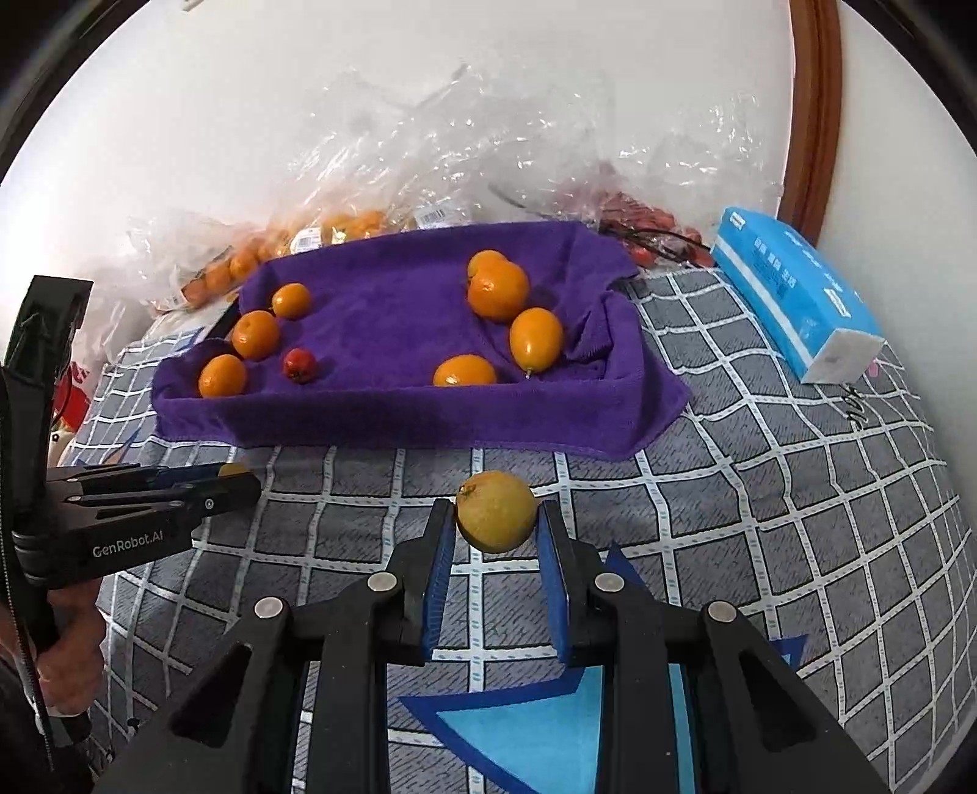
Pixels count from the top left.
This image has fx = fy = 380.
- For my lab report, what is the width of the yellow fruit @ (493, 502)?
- 23 millimeters
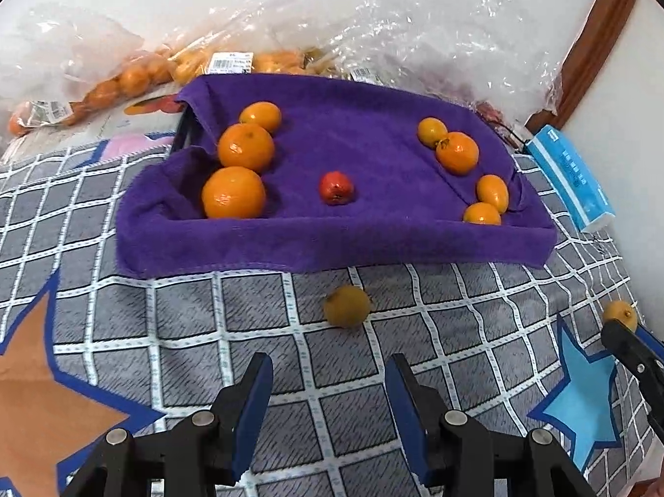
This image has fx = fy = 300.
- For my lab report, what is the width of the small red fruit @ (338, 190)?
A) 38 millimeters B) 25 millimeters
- B)
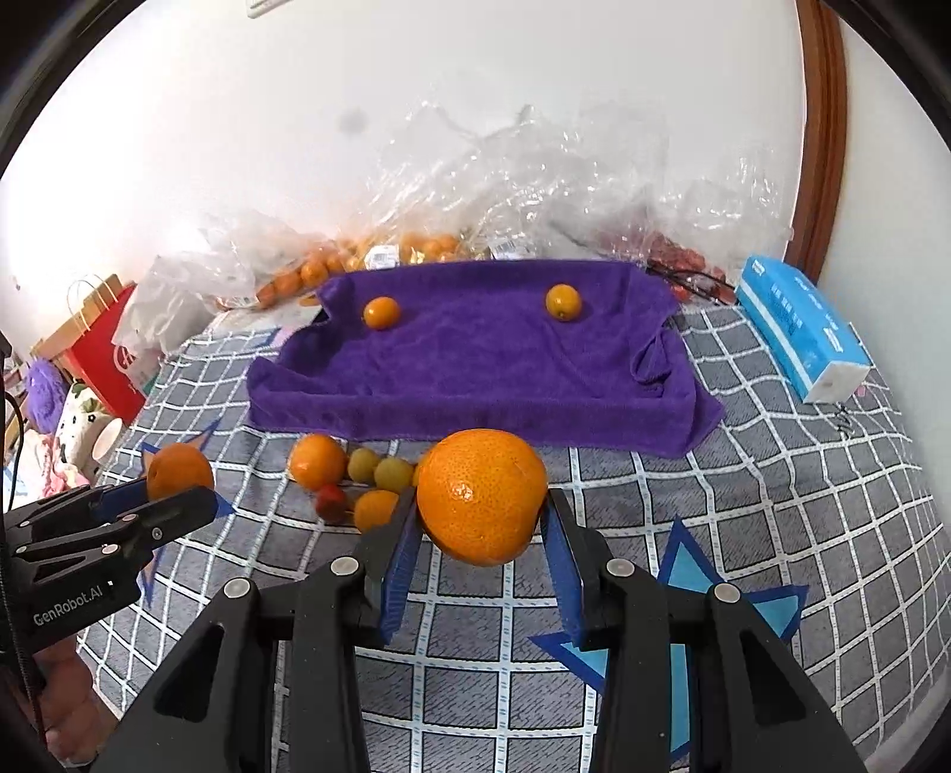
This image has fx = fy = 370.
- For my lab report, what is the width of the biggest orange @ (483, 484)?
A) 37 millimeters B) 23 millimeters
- A)
